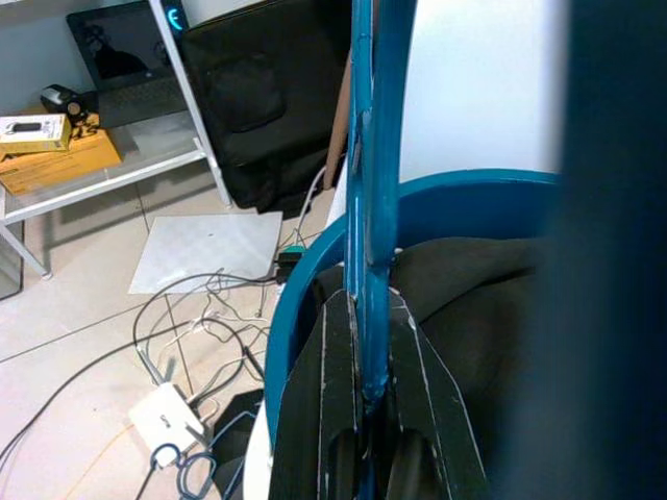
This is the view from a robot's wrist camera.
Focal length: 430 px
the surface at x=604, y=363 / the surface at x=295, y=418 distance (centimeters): 5.4
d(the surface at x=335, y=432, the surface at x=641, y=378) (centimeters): 5.1
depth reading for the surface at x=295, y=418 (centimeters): 6.8
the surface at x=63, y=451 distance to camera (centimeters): 84.1
